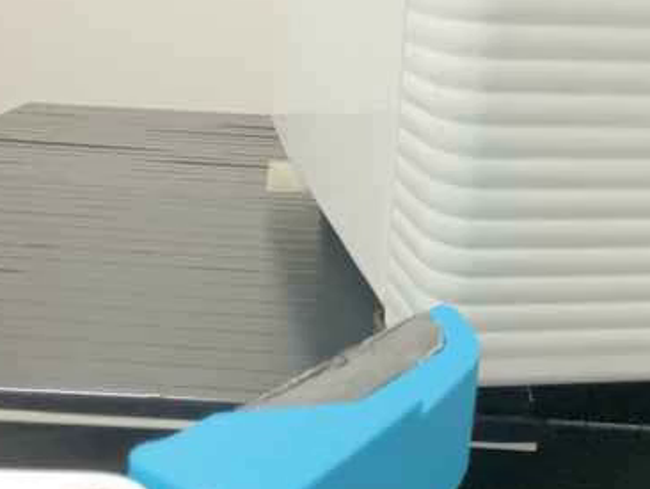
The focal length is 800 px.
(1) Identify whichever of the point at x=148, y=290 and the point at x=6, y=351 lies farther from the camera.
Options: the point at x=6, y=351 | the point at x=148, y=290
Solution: the point at x=148, y=290
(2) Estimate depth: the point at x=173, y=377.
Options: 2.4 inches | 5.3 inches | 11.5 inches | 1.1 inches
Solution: 11.5 inches
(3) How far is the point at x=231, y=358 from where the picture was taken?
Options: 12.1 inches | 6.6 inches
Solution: 12.1 inches
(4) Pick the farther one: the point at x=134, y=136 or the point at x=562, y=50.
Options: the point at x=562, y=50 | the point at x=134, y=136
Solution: the point at x=134, y=136
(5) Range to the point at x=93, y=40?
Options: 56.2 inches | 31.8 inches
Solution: 31.8 inches
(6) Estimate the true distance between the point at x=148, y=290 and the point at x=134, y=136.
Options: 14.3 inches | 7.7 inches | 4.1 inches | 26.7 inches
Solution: 14.3 inches
